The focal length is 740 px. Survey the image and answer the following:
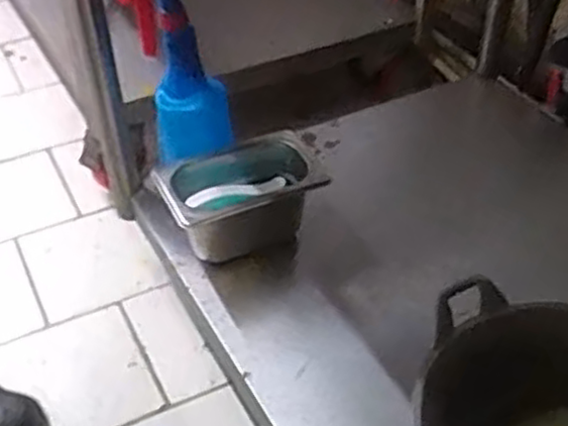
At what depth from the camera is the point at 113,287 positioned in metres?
1.10

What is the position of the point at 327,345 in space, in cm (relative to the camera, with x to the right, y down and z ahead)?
(4.6, 14.2, 78.3)

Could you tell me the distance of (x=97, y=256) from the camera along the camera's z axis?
1.13 metres

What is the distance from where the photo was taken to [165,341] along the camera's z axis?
99.9 centimetres

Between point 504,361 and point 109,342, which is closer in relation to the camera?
point 504,361

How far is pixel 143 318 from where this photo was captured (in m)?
1.04

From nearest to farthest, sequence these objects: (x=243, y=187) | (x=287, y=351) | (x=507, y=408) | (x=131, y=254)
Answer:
(x=507, y=408) → (x=287, y=351) → (x=243, y=187) → (x=131, y=254)

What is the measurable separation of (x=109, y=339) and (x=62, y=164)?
451 mm

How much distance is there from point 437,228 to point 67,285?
0.57 meters

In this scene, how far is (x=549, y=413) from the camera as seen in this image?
27.04 inches

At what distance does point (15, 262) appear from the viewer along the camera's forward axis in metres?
1.16

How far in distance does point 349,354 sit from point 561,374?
212 mm

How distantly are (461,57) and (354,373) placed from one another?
996 millimetres

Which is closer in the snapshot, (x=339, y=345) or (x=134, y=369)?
(x=339, y=345)

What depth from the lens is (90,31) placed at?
0.85 metres

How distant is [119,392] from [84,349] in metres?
0.09

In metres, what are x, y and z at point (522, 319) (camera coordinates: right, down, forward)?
(0.230, 0.103, 0.706)

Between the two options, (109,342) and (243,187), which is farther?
(109,342)

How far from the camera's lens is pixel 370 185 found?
1146 millimetres

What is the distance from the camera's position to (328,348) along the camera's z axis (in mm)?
780

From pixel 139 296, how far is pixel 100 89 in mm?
310

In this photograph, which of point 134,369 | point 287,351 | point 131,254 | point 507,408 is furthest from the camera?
point 131,254

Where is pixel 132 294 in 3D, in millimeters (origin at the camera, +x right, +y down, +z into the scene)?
(-222, 120, 1083)
